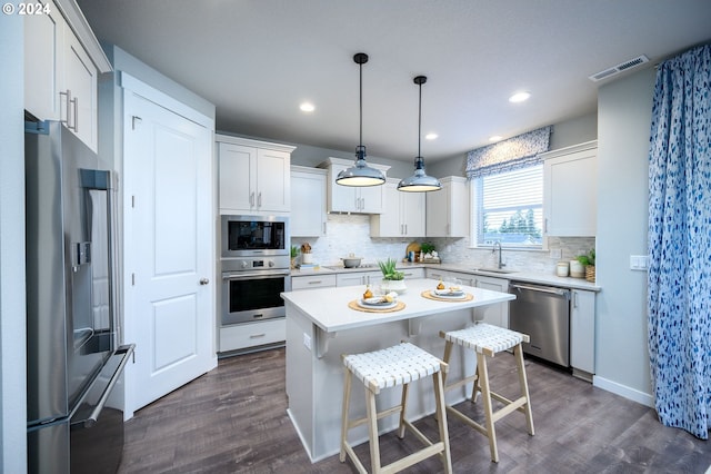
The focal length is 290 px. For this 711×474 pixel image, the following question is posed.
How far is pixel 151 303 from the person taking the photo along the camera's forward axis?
234 centimetres

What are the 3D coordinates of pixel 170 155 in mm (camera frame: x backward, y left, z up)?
(-2486, 1584, 699)

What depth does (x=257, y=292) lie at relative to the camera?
335cm

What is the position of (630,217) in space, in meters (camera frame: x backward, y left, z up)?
(-2.41, -2.28, 0.16)

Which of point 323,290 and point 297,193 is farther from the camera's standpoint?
point 297,193

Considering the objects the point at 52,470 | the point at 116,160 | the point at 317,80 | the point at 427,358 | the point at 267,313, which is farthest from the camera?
the point at 267,313

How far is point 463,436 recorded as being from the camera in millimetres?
1961

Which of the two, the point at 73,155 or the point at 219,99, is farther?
the point at 219,99

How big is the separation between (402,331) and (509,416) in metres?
1.06

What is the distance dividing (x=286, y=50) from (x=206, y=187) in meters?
1.46

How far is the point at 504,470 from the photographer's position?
1678 millimetres

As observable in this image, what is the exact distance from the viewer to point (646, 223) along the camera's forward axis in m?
2.31

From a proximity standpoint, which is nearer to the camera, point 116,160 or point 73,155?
point 73,155

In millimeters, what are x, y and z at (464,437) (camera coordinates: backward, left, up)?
(-1950, -735, -1347)

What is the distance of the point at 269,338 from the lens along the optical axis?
3.43 metres

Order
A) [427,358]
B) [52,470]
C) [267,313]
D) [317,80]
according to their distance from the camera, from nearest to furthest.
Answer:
[52,470]
[427,358]
[317,80]
[267,313]

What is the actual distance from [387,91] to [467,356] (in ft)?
8.02

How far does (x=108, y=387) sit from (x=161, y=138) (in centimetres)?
193

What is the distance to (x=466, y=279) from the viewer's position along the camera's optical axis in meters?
3.96

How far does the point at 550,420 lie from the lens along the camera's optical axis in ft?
7.05

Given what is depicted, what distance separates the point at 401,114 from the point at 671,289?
2.72 metres

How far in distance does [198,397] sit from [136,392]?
0.45 metres

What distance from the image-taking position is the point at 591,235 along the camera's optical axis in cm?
288
